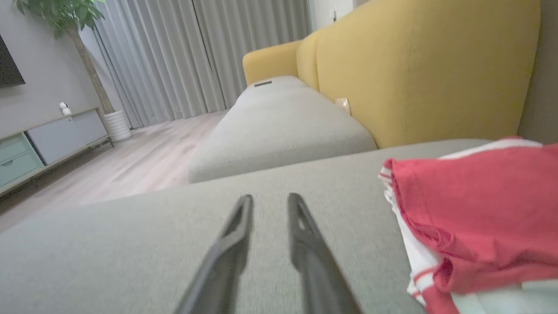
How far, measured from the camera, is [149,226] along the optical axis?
328 mm

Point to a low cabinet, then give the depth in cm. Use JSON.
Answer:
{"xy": [14, 153], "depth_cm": 172.1}

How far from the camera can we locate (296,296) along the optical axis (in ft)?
0.628

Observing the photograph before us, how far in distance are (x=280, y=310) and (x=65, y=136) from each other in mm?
2931

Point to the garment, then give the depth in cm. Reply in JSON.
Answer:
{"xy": [485, 211], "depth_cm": 18.5}

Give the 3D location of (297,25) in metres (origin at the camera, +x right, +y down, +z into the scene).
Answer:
(0.253, -1.824, 3.539)

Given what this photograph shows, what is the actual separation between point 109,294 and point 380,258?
0.273 metres

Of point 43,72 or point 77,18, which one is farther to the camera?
point 77,18

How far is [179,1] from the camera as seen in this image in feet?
11.024

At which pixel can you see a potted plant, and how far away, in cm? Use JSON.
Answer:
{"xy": [63, 8], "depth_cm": 258.4}

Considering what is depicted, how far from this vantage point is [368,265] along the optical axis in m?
0.209

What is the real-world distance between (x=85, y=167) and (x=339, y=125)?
259.6cm

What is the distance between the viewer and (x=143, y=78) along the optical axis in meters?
3.685

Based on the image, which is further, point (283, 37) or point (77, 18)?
point (283, 37)

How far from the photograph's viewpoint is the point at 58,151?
6.885 ft

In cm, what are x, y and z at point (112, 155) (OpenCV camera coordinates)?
(-182.7, -2.3, 253.6)

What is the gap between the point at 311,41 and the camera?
5.743 ft

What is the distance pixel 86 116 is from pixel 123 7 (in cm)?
179.9

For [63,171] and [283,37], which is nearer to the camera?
[63,171]

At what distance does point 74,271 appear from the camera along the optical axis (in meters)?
0.265
